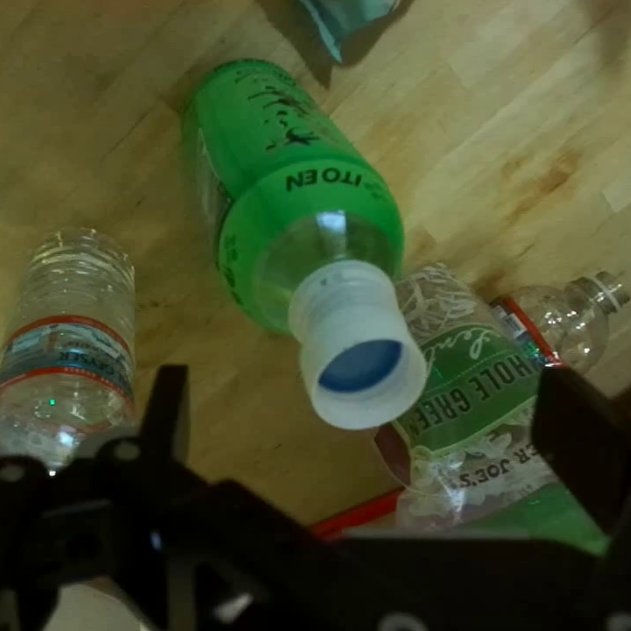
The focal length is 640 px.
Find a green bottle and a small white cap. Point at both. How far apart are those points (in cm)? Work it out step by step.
Green bottle: pixel (301, 213), depth ≈ 19.4 cm
Small white cap: pixel (363, 366), depth ≈ 17.9 cm
Difference in the image plane ≈ 4.8 cm
Depth difference = 19.4 − 17.9 = 1.5 cm
Total distance = √(difference in the image plane² + depth difference²) = √(4.8² + 1.5²) = 5.0 cm
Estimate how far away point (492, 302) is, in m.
0.43
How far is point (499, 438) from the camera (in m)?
0.29
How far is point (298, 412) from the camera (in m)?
0.47
